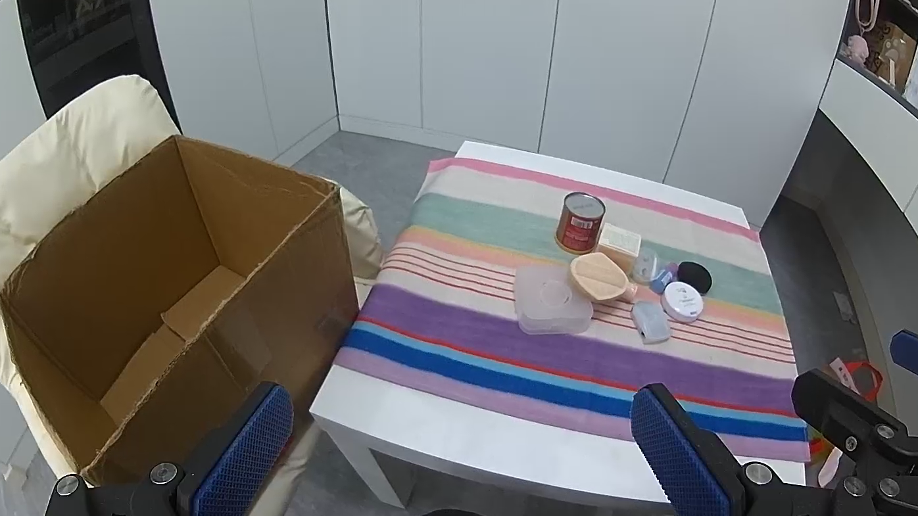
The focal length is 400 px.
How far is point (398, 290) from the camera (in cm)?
45.8
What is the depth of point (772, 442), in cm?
32.1
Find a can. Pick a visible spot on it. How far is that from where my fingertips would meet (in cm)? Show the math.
Where the fingertips would meet: at (460, 376), depth: about 13.1 cm
Can: at (579, 218), depth: about 48.1 cm
Forward = object depth - fingertip depth = 48.1 - 13.1 = 35.0 cm
Right of the fingertips: about 14.6 cm
Down from the fingertips: about -10.0 cm
Straight-line distance = sqrt(forward^2 + right^2 + down^2) = sqrt(35.0^2 + 14.6^2 + (-10.0)^2) = 39.2 cm
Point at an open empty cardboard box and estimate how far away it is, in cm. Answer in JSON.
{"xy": [169, 287], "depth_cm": 44.3}
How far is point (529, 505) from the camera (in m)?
0.71
